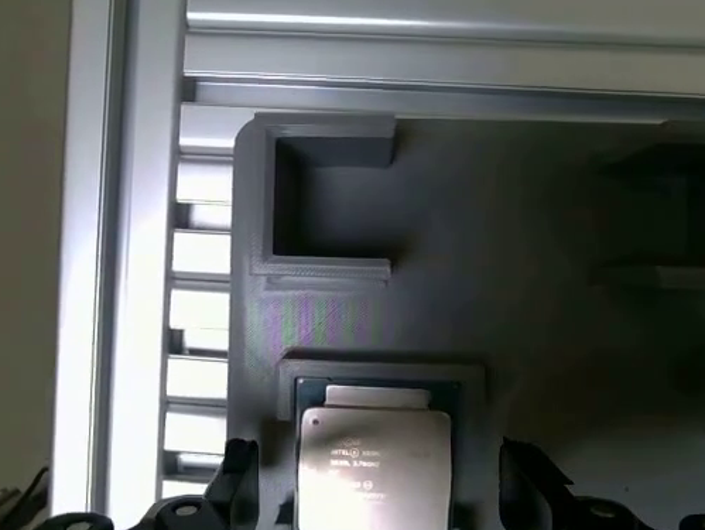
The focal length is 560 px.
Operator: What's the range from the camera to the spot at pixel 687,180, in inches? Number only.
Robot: 6.3
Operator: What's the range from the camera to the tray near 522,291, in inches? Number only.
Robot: 6.4
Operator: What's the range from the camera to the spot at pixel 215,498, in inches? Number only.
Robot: 4.2
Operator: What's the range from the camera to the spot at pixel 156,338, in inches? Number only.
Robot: 6.9
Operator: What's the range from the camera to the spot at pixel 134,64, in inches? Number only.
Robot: 7.0
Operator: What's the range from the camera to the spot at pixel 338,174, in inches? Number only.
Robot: 6.5
